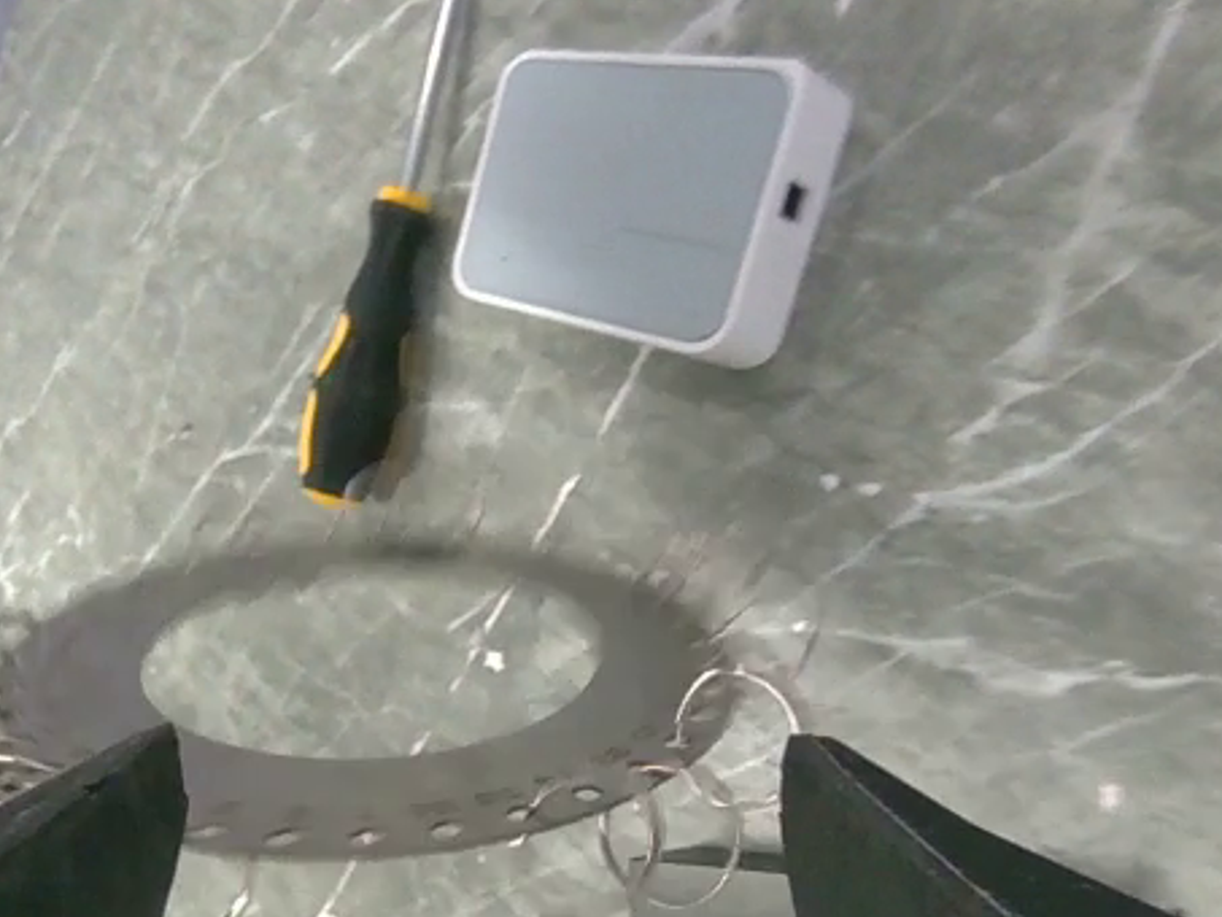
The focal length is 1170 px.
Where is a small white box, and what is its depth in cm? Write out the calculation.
Position in the image: (654, 173)
Edge pixels: (614, 333), (686, 57)
Size in the image = √((686 - 614)² + (333 - 57)²) = 285 px
Real size ≈ 6.8 cm
Distance from the camera = focal length · real size / size in the image = 1170 · 6.8 / 285 = 27.9 cm
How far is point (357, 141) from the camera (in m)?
0.413
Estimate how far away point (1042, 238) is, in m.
0.247
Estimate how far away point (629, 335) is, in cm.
29.6
